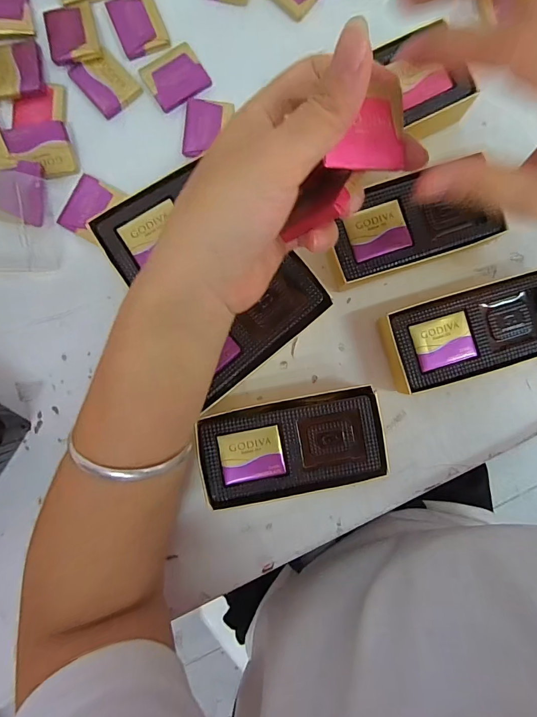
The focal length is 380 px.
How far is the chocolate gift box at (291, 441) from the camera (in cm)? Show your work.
Opposite edges: (199, 465), (382, 431)
Actual size ≈ 12.5 cm
Size in the image = √((382 − 199)² + (465 − 431)²) = 186 px
Depth = focal length × actual size / size in the image = 380 × 12.5 / 186 = 25.5 cm
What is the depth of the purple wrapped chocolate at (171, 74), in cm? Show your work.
Opposite edges: (152, 94), (200, 62)
Actual size ≈ 4.0 cm
Size in the image = √((200 − 152)² + (94 − 62)²) = 58 px
Depth = focal length × actual size / size in the image = 380 × 4.0 / 58 = 26.2 cm
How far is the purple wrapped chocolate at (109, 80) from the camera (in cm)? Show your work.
Opposite edges: (74, 63), (119, 113)
Actual size ≈ 4.6 cm
Size in the image = √((119 − 74)² + (113 − 63)²) = 67 px
Depth = focal length × actual size / size in the image = 380 × 4.6 / 67 = 26.1 cm
